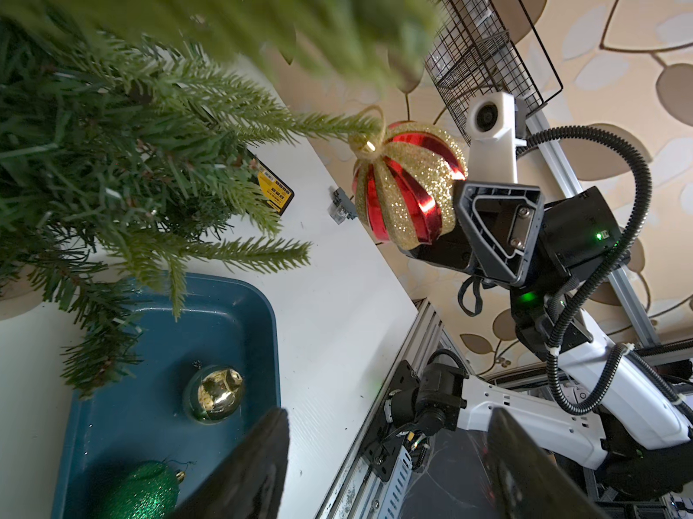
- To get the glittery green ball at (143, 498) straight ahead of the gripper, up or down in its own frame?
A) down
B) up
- A) down
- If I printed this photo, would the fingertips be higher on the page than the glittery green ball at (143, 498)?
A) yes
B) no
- A) yes
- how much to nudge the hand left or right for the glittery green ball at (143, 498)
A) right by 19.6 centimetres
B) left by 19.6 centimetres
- B) left by 19.6 centimetres
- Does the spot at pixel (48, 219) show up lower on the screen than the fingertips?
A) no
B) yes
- A) no
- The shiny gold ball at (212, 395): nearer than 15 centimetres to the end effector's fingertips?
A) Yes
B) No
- B) No
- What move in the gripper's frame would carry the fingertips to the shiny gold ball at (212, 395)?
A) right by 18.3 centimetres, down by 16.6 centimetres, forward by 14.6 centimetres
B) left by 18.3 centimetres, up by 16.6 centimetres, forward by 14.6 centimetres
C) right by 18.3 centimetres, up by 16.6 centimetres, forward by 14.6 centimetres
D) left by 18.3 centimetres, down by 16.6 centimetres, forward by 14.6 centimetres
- D) left by 18.3 centimetres, down by 16.6 centimetres, forward by 14.6 centimetres
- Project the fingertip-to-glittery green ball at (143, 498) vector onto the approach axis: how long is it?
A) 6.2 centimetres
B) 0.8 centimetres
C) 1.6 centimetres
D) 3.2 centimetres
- A) 6.2 centimetres
